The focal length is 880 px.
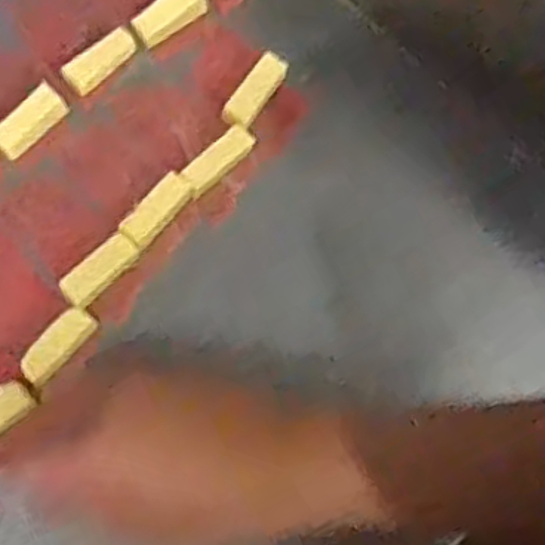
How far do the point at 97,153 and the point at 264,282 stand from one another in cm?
13.0

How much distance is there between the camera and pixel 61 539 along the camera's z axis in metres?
0.47

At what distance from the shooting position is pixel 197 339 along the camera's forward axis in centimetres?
50.6

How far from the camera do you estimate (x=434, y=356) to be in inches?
20.76

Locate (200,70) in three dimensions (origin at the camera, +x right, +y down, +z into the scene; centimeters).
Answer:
(-4.6, -12.9, 56.1)

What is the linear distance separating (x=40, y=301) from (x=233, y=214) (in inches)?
4.99

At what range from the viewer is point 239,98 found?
0.53 meters

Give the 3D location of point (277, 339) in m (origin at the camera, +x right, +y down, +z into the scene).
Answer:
(0.003, 0.039, 0.515)

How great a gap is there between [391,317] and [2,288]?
0.759ft

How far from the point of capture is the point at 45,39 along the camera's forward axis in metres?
0.55

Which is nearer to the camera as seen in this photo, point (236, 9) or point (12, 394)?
point (12, 394)

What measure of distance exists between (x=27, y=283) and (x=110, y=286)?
53mm

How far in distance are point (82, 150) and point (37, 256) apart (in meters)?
0.07

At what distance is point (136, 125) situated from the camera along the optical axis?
543 millimetres

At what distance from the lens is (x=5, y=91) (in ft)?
1.77

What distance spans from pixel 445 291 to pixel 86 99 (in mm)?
250

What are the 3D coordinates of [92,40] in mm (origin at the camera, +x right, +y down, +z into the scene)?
(-115, -148, 556)

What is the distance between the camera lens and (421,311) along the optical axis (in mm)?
534

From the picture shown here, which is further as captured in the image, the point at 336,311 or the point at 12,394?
the point at 336,311

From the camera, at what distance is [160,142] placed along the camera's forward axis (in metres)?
0.54

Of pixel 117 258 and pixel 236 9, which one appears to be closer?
pixel 117 258
